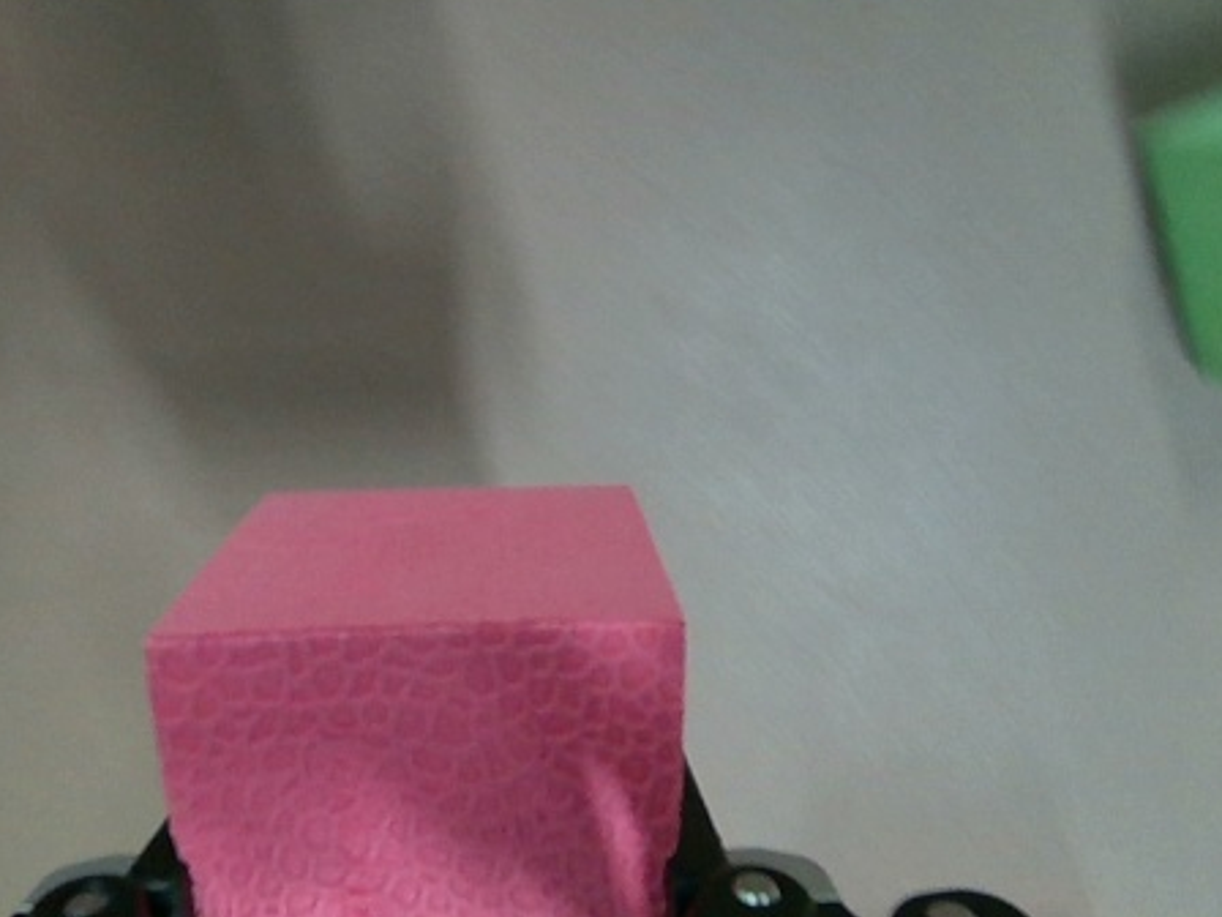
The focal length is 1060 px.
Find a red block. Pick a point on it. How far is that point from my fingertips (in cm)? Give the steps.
Where the fingertips would meet: at (449, 784), depth: about 16.4 cm
Red block: at (418, 689), depth: about 11.7 cm
Forward = object depth - fingertip depth = 11.7 - 16.4 = -4.7 cm
Right of the fingertips: about 0.0 cm
Down from the fingertips: about -2.8 cm
Distance = sqrt(forward^2 + right^2 + down^2) = sqrt((-4.7)^2 + 0.0^2 + (-2.8)^2) = 5.5 cm
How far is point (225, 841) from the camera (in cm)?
11.7
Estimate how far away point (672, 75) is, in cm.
22.3
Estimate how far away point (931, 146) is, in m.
0.229
